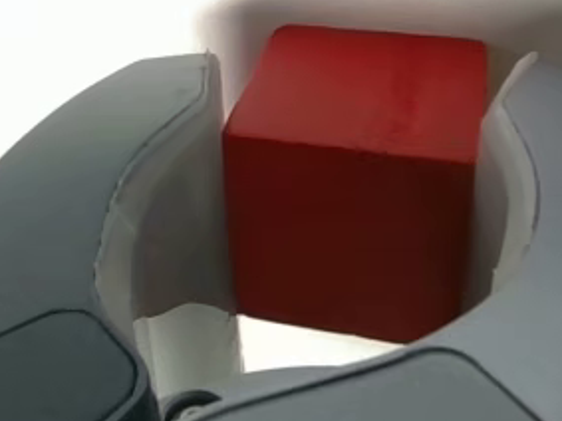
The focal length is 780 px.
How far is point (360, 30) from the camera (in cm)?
14.6
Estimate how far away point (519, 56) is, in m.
0.141
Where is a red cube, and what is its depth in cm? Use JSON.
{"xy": [354, 124], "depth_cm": 11.7}
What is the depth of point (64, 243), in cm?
8.4
